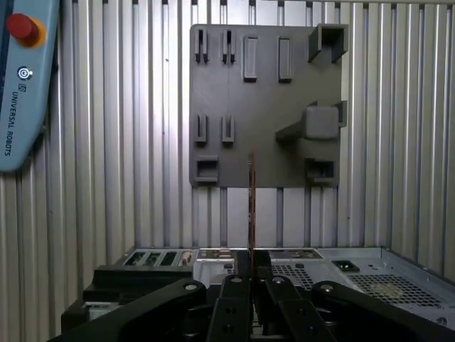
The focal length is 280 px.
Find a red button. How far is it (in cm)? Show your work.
Position in the image: (21, 26)
Edges: (14, 37), (31, 20)
Apparent size = sqrt((31 - 14)^2 + (37 - 20)^2) = 24 px
Physical size ≈ 2.9 cm
Distance from the camera = focal length * physical size / apparent size = 280 * 2.9 / 24 = 33.8 cm
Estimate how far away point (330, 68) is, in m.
0.380
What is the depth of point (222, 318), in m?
0.085
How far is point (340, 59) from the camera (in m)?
0.381
